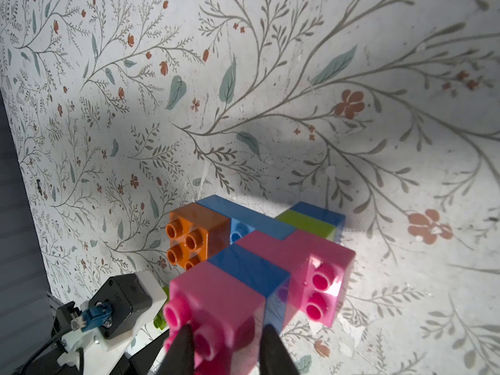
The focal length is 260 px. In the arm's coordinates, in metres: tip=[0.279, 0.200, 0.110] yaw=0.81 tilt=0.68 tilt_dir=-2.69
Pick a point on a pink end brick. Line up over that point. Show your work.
Pink end brick: pixel (212, 297)
Spot straight below the gripper: (232, 338)
Offset right in the image ~ -0.007 m
Offset up in the image ~ 0.016 m
Image right, in the arm's axes = (cos(yaw), sin(yaw)) = (cos(0.81), sin(0.81)) = (0.689, 0.724)
Image up, in the arm's axes = (-sin(yaw), cos(yaw)) = (-0.724, 0.689)
Move = offset right * image right + offset up * image up = -0.007 * (0.689, 0.724) + 0.016 * (-0.724, 0.689) = (-0.016, 0.006) m
Target = tip + move = (0.279, 0.200) + (-0.016, 0.006) = (0.263, 0.206) m
Distance to move = sqrt((-0.016)**2 + 0.006**2) = 0.017 m
Lined up before moving (within 0.02 m)? 0.017 < 0.02, so yes
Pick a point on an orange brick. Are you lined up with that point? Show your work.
Orange brick: pixel (198, 230)
Spot straight below the gripper: (232, 338)
Offset right in the image ~ -0.046 m
Offset up in the image ~ 0.018 m
Image right, in the arm's axes = (cos(yaw), sin(yaw)) = (cos(0.81), sin(0.81)) = (0.689, 0.724)
Image up, in the arm's axes = (-sin(yaw), cos(yaw)) = (-0.724, 0.689)
Move = offset right * image right + offset up * image up = -0.046 * (0.689, 0.724) + 0.018 * (-0.724, 0.689) = (-0.045, -0.021) m
Target = tip + move = (0.279, 0.200) + (-0.045, -0.021) = (0.234, 0.179) m
Distance to move = sqrt((-0.045)**2 + (-0.021)**2) = 0.050 m
Lined up (within 0.02 m)? 0.050 >= 0.02, so no
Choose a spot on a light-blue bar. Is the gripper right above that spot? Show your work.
Light-blue bar: pixel (246, 214)
Spot straight below the gripper: (232, 338)
Offset right in the image ~ -0.033 m (measured parallel to the ground, though from here the point appears right of the landing spot)
Offset up in the image ~ 0.023 m
Image right, in the arm's axes = (cos(yaw), sin(yaw)) = (cos(0.81), sin(0.81)) = (0.689, 0.724)
Image up, in the arm's axes = (-sin(yaw), cos(yaw)) = (-0.724, 0.689)
Move = offset right * image right + offset up * image up = -0.033 * (0.689, 0.724) + 0.023 * (-0.724, 0.689) = (-0.039, -0.008) m
Target = tip + move = (0.279, 0.200) + (-0.039, -0.008) = (0.240, 0.192) m
Distance to move = sqrt((-0.039)**2 + (-0.008)**2) = 0.040 m
Lined up (within 0.02 m)? 0.040 >= 0.02, so no
